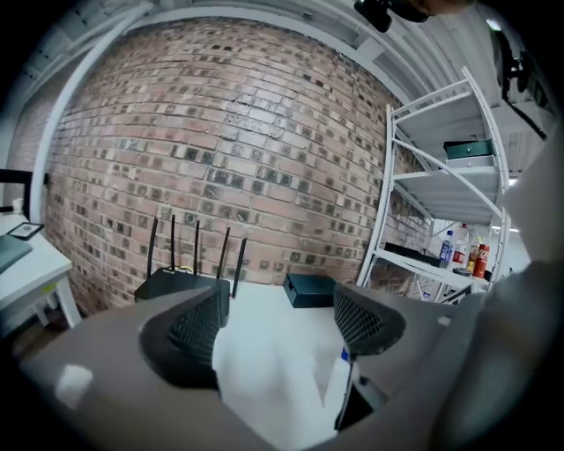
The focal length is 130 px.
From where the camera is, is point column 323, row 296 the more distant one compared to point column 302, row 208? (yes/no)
No.
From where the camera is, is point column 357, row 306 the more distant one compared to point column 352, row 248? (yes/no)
No.
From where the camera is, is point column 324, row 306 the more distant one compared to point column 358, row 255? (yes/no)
No.
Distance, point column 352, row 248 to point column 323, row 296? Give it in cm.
32.5 centimeters.
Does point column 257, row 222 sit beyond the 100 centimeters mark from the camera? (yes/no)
No.
